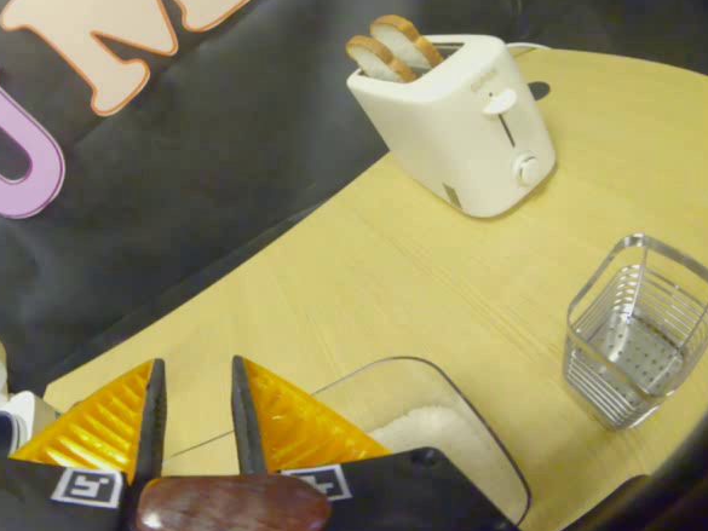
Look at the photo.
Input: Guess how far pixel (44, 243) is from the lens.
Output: The camera is 51.2 centimetres from pixel (44, 243).
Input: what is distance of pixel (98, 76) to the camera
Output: The camera is 42.4 centimetres from pixel (98, 76).
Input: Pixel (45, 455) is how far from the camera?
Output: Approximately 5.4 centimetres.
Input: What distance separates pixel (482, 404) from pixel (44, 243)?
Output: Estimated: 69.7 centimetres.
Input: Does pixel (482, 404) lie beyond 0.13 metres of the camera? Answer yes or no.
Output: yes
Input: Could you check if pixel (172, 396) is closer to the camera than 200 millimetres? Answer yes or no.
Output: no
